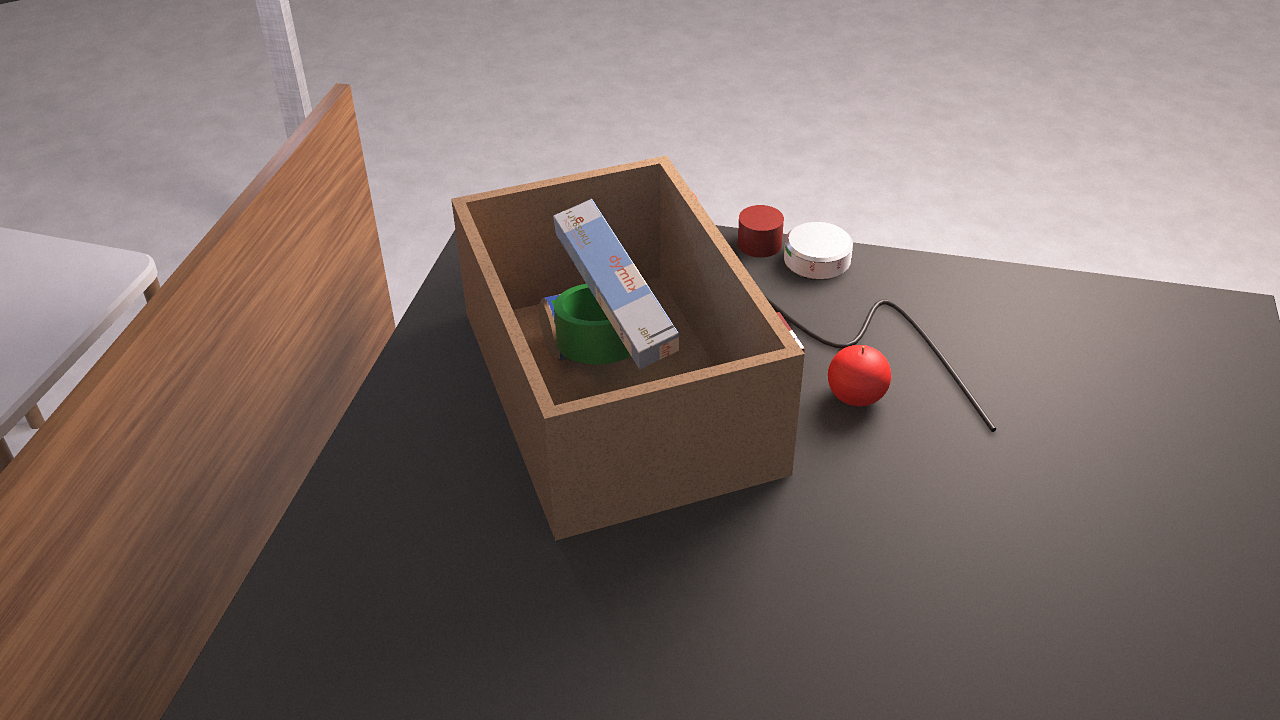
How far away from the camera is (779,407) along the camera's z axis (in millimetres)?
1210

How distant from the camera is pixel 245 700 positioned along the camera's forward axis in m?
1.09

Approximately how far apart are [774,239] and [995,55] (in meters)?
2.13

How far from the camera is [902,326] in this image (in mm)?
1466

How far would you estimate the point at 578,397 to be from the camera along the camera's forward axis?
4.510 ft

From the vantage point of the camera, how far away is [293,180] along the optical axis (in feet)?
4.98

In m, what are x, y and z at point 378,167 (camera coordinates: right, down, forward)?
(-0.644, -0.474, 3.005)

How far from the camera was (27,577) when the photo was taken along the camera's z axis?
1.13 meters

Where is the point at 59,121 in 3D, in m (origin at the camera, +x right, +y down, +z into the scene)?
(-1.518, -0.624, 3.191)

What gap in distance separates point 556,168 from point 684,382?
1.93 metres

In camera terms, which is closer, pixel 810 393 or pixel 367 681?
pixel 367 681

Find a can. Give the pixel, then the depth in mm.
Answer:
(818, 250), 1524 mm

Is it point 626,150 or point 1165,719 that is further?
point 626,150

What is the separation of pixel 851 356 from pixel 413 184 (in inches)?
72.48

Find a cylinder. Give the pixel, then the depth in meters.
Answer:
[760,231], 1.546 meters

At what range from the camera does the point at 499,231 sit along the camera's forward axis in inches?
55.65

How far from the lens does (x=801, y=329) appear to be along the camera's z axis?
1.46 metres

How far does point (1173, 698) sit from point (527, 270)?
82.5cm

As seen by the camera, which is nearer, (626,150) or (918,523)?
(918,523)
